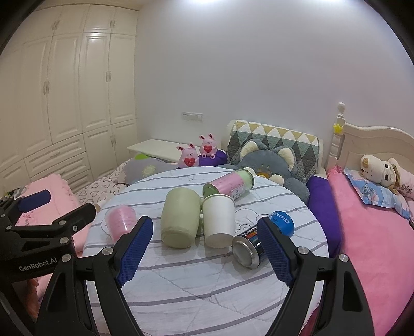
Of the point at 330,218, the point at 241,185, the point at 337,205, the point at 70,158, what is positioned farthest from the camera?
the point at 70,158

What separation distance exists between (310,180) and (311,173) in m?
0.06

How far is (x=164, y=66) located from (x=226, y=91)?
77.6 centimetres

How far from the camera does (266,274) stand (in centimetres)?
21.3

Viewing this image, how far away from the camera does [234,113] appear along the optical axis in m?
1.20

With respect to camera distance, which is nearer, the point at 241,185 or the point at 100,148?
the point at 241,185

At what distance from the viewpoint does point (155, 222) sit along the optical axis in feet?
1.07

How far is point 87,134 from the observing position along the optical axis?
1.38m

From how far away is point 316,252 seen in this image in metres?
0.23

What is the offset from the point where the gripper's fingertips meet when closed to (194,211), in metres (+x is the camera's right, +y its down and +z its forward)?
(-0.019, 0.027, 0.156)

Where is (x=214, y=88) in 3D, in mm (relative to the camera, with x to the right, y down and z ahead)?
(86, -742, 1196)

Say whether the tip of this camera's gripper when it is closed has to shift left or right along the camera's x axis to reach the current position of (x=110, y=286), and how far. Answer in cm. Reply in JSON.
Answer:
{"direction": "left", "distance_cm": 4.1}

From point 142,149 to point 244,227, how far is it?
1.43m

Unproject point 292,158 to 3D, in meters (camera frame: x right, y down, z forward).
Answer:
(0.534, -0.110, 0.859)

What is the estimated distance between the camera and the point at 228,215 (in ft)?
0.91

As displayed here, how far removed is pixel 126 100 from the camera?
65.31 inches

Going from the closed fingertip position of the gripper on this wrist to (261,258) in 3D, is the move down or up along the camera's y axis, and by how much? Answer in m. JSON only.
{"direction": "down", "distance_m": 0.087}

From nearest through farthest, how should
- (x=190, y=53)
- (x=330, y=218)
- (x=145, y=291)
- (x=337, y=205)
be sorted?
1. (x=145, y=291)
2. (x=330, y=218)
3. (x=337, y=205)
4. (x=190, y=53)

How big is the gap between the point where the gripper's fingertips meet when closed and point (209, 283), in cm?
14.9

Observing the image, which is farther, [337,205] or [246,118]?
[246,118]

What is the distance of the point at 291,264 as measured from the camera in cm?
6.2

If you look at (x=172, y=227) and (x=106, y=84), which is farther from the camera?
(x=106, y=84)

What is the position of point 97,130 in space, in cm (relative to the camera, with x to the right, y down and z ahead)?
(-121.4, -53.7, 147.8)

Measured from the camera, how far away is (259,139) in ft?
3.29

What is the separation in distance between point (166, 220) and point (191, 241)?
0.06 meters

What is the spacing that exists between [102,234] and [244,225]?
0.31 metres

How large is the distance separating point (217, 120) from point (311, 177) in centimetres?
87.8
